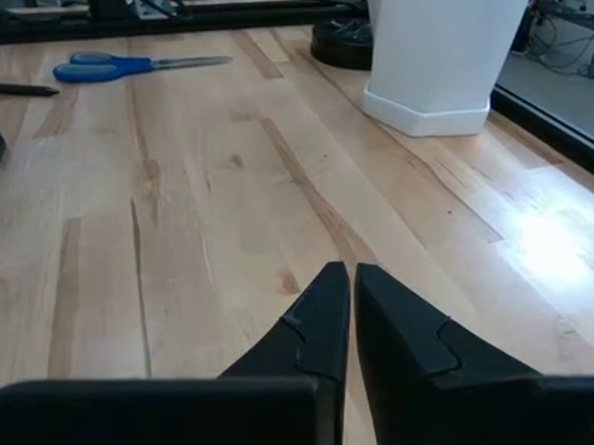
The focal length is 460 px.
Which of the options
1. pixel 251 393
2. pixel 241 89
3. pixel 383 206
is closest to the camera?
pixel 251 393

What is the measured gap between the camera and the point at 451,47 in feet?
1.177

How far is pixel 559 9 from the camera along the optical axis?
9.458 ft

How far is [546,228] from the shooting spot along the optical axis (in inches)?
12.13

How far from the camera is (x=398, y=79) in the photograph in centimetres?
39.8

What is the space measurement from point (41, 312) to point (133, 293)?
0.047m

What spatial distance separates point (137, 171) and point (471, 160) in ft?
0.893

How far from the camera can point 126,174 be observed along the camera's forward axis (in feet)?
1.172

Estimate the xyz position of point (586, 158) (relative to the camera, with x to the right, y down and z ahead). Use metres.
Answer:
(0.243, -0.053, 0.372)

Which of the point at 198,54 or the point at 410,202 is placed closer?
the point at 410,202

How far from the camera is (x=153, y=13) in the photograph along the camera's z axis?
0.651 m

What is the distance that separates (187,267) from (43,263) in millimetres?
86

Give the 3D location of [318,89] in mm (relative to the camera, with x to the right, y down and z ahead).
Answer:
(24, -145, 495)

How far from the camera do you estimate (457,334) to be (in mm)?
69

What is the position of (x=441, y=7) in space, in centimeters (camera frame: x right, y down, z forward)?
(11.1, -16.5, 34.2)

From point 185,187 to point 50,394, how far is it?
0.317m

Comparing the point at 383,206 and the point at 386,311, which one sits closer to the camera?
the point at 386,311

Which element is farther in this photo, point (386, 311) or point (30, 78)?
point (30, 78)

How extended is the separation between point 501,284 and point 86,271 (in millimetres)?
242

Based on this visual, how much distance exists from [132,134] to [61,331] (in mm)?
215

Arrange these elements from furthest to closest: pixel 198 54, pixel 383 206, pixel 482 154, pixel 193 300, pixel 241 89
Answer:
pixel 198 54 → pixel 241 89 → pixel 482 154 → pixel 383 206 → pixel 193 300

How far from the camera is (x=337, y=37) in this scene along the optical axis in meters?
0.548

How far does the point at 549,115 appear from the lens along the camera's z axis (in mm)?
411
